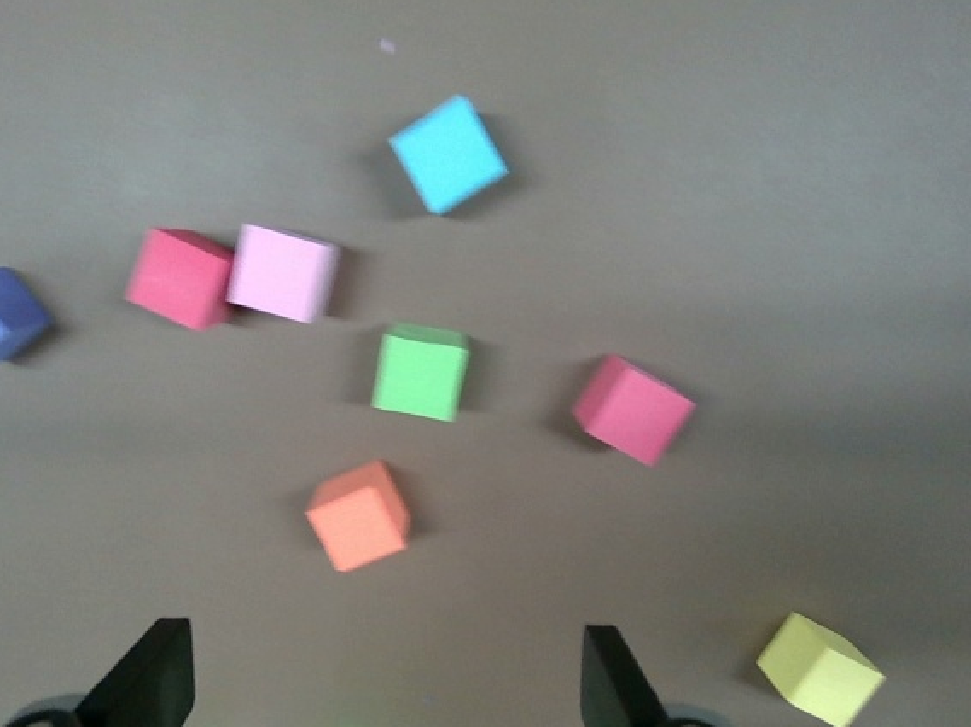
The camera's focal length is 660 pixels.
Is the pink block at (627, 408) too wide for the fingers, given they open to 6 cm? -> yes
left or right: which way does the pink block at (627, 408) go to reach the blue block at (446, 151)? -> left
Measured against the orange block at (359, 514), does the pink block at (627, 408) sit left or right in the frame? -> right
